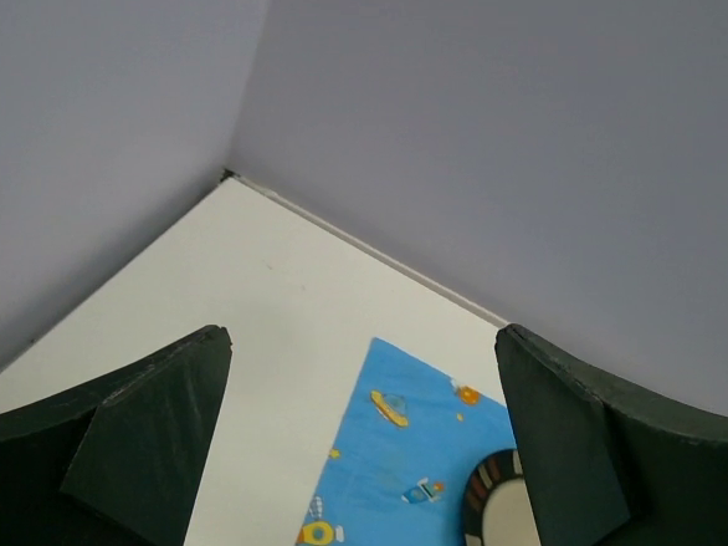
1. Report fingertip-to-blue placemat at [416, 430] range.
0.439 m.
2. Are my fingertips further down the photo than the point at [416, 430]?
No.
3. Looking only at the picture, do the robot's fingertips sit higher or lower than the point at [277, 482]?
Higher.
